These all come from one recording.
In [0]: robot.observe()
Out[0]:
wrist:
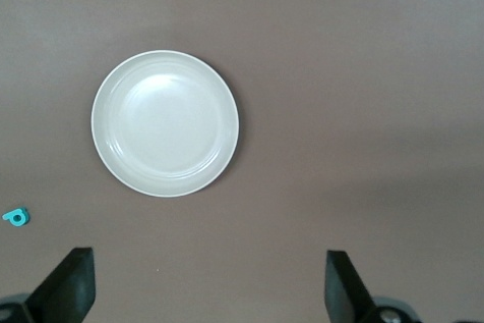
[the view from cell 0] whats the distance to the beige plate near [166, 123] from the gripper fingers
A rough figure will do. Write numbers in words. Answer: forty centimetres
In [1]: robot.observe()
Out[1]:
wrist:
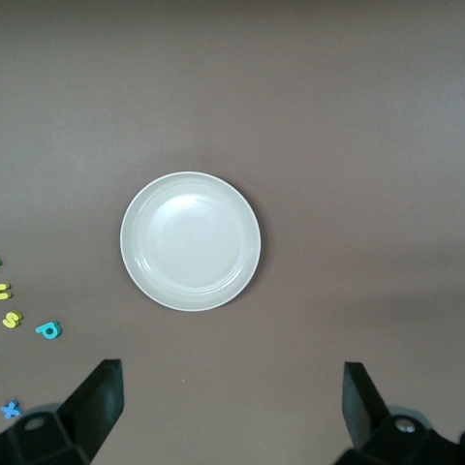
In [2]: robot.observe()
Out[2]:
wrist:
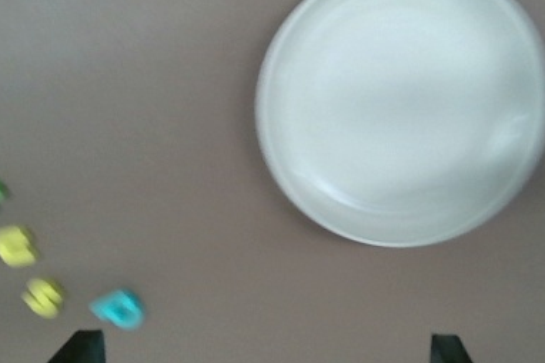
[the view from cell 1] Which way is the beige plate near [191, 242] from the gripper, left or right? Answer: left
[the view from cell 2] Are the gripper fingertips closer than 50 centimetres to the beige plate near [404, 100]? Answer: yep
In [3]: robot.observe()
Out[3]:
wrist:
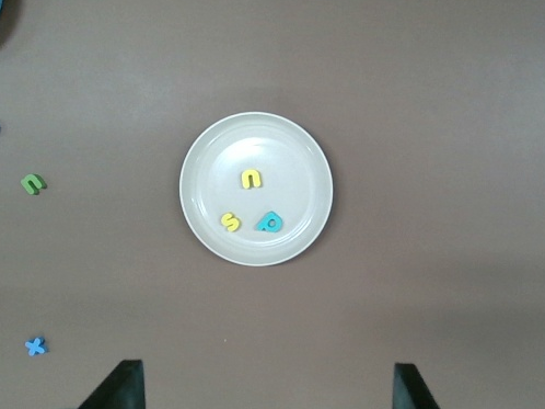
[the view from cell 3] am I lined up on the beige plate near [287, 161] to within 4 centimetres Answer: nope
